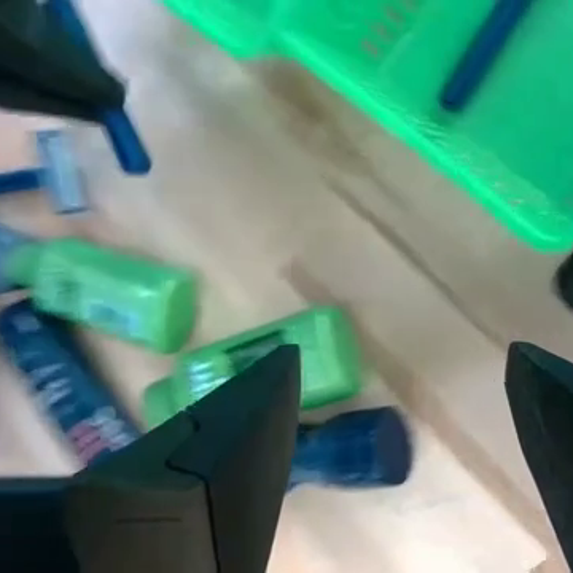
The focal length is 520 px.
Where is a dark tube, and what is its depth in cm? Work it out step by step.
Location: (355, 446)
Edges: (349, 413), (351, 488)
Size in the image = sqrt((351 - 349)^2 + (488 - 413)^2) = 75 px
Real size ≈ 2.6 cm
Depth = focal length * real size / size in the image = 520 * 2.6 / 75 = 18.0 cm
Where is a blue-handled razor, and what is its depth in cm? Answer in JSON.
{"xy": [26, 175], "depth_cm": 27.0}
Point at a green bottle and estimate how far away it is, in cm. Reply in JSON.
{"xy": [323, 354], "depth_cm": 19.6}
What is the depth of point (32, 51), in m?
0.173
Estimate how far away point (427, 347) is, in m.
0.207
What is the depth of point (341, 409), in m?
0.219
